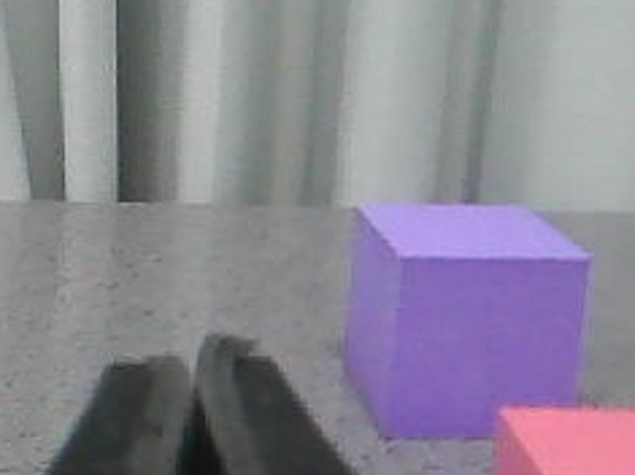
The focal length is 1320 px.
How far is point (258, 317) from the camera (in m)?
0.52
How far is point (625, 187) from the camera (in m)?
0.70
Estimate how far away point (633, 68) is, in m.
0.69
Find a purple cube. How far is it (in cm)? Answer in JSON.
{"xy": [468, 292], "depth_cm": 40.9}
